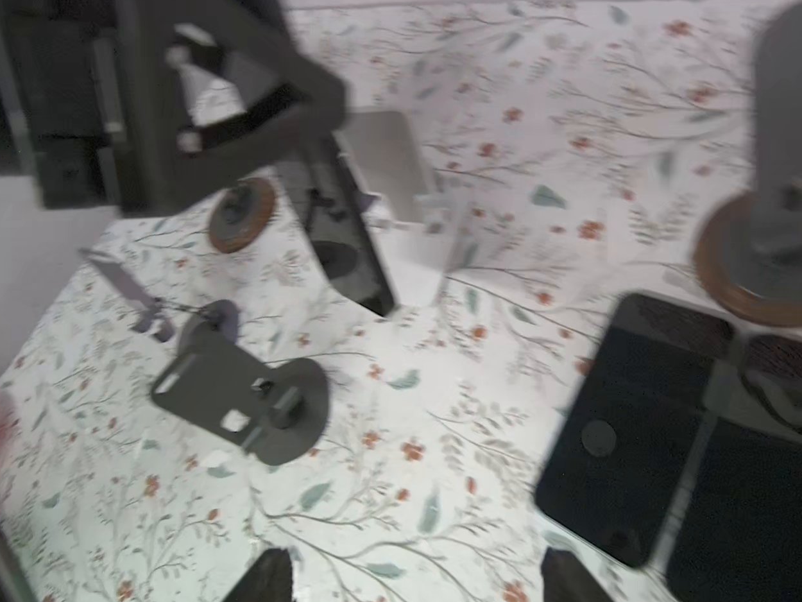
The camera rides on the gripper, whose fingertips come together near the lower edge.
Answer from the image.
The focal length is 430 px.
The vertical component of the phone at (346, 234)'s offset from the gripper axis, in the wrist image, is 1.3 in up.
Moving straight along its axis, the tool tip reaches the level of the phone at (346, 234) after 5.4 in.
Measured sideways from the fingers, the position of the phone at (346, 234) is 1.2 in left.
